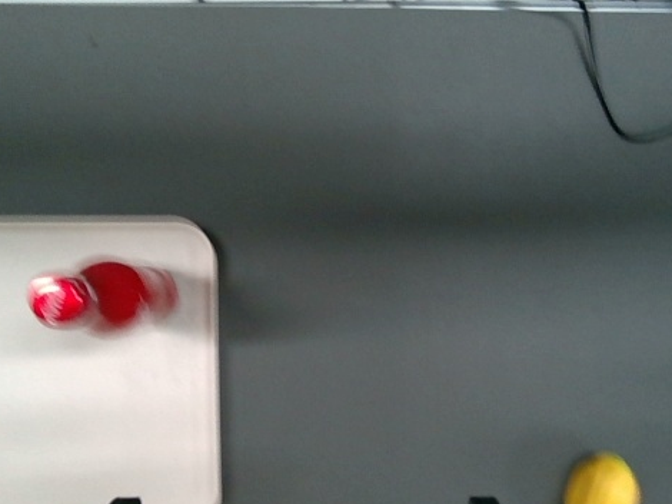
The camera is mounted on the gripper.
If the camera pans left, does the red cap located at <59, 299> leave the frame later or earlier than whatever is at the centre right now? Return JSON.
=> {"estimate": "later"}
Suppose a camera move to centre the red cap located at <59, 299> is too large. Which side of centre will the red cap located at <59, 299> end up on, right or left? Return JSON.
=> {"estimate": "right"}
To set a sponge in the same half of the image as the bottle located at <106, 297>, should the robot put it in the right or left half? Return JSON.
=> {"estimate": "left"}
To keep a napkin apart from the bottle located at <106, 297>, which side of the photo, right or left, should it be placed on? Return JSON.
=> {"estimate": "right"}
